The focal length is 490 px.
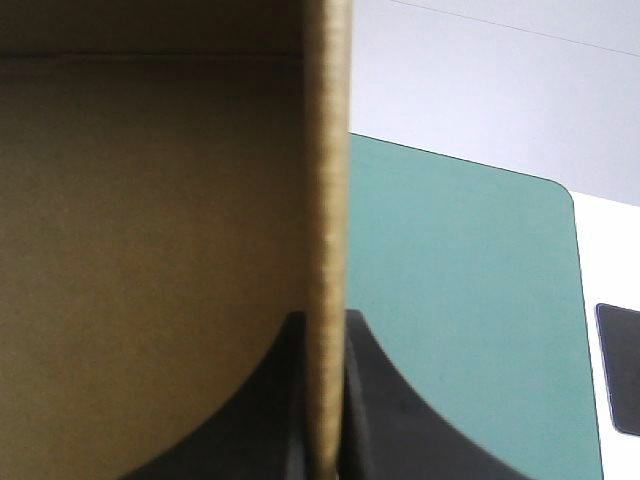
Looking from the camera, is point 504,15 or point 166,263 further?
point 504,15

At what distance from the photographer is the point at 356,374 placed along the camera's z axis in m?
0.089

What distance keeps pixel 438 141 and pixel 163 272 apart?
583 millimetres

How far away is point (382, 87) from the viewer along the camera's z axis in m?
0.737

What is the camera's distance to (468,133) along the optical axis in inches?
28.27

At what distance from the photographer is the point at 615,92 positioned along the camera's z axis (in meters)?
0.829

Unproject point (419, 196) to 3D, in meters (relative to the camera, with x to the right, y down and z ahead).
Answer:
(0.134, -0.027, 0.657)

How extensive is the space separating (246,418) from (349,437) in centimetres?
1.7

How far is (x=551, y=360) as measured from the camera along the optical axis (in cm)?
55.5

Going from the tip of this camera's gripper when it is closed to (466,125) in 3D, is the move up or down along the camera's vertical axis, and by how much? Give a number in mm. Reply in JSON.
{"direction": "up", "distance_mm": 166}

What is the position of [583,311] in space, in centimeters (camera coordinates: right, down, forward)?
(31.6, 11.3, 59.6)

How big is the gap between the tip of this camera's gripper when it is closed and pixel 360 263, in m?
0.469

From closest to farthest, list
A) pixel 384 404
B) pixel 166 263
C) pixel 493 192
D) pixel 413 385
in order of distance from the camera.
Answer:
pixel 384 404 → pixel 166 263 → pixel 413 385 → pixel 493 192

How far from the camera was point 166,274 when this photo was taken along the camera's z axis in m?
0.179

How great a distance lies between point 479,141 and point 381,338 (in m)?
0.339

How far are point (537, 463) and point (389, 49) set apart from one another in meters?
0.595

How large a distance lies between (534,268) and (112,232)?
0.560 metres

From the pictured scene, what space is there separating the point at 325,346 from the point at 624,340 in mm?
798

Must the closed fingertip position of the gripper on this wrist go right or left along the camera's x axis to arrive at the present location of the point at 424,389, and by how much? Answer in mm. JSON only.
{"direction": "right", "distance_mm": 108}

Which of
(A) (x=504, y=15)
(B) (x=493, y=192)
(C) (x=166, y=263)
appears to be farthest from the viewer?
(A) (x=504, y=15)

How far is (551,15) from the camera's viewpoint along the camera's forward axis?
2.987 ft

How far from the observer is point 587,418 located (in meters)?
0.524

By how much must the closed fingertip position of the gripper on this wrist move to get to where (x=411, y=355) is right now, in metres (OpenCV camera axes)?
(0.099, 0.118, 0.412)

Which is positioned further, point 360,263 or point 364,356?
point 360,263

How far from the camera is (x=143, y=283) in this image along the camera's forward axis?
0.589 feet

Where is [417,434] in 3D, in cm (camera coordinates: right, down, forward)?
(1.4, 3.1, 7.1)

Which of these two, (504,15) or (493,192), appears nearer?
(493,192)
